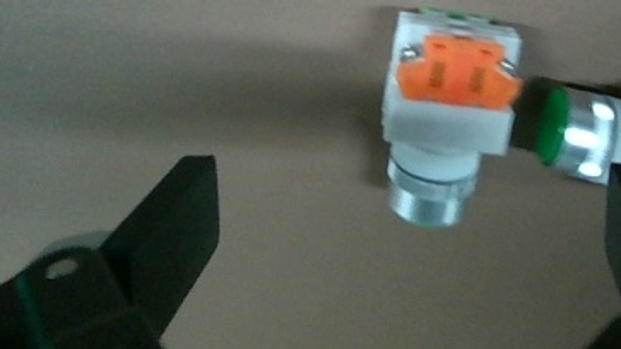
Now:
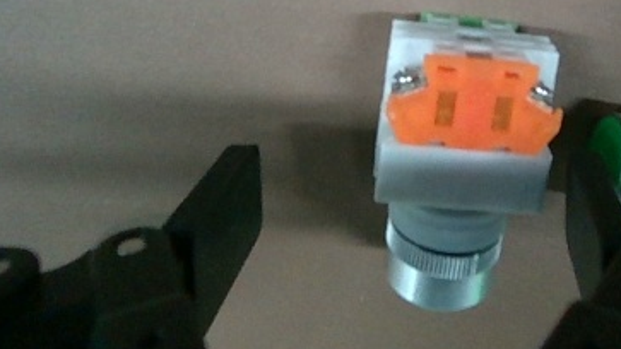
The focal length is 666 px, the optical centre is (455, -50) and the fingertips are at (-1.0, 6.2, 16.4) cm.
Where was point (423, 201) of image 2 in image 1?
[418, 142]
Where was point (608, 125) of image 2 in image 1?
[555, 94]
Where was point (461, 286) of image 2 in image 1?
[443, 207]
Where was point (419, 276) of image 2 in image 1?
[412, 198]
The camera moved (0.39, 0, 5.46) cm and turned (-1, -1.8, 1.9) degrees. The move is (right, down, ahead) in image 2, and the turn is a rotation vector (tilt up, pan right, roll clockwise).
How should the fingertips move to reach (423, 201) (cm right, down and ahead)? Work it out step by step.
Same point in image 1: (418, 142)
Lens distortion: small
With the camera's turn undone = (418, 142) rotated by (1, 1.8, -1.9) degrees = (445, 130)
Disparity in y = 130 - 201 = -71 px
Pixels from centre = 130 - (-50) = 180 px
Depth = (focal length × move down - pixels from centre × move ahead) / disparity = (666 × 0 - 180 × 5.46) / (-71) = (0 - 982.8) / (-71) = -982.8 / (-71) = 13.8 cm
Right of the camera = (x - centre x) × depth / focal length = (423 - 455) × 13.8 / 666 = -0.7 cm
Down from the camera = (y - centre y) × depth / focal length = (201 - (-50)) × 13.8 / 666 = 5.2 cm
Offset = (right, down, depth) - fingertips = (-0.7, 5.2, 13.8) - (-1.0, 6.2, 16.4) = (0.3, -1.0, -2.6) cm
Is that point where the fingertips would close? maybe
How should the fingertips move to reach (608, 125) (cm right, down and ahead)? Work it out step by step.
Same point in image 1: (555, 94)
Lens distortion: small
With the camera's turn undone = (555, 94) rotated by (1, 1.8, -1.9) degrees = (581, 79)
Disparity in y = 79 - 125 = -46 px
Pixels from centre = 79 - (-50) = 129 px
Depth = (focal length × move down - pixels from centre × move ahead) / disparity = (666 × 0 - 129 × 5.46) / (-46) = (0 - 704.34) / (-46) = -704.34 / (-46) = 15.3 cm
Right of the camera = (x - centre x) × depth / focal length = (608 - 455) × 15.3 / 666 = 3.5 cm
Down from the camera = (y - centre y) × depth / focal length = (125 - (-50)) × 15.3 / 666 = 4.0 cm
Offset = (right, down, depth) - fingertips = (3.5, 4.0, 15.3) - (-1.0, 6.2, 16.4) = (4.5, -2.2, -1.1) cm
Is that point where the fingertips would close? no
